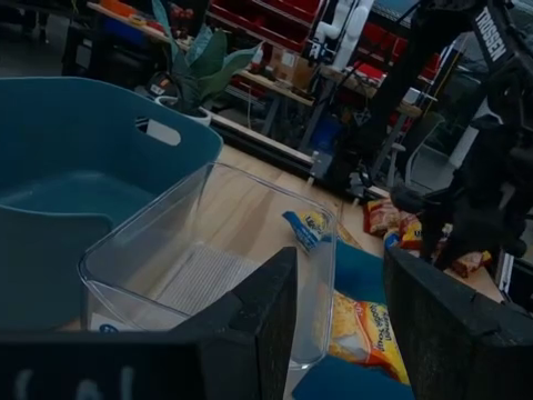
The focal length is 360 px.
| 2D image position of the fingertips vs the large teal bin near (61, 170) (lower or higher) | lower |
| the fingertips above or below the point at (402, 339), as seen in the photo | above |
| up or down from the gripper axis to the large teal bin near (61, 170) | down |
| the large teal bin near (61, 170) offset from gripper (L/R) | 31.0cm left |
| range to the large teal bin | 42.5cm |
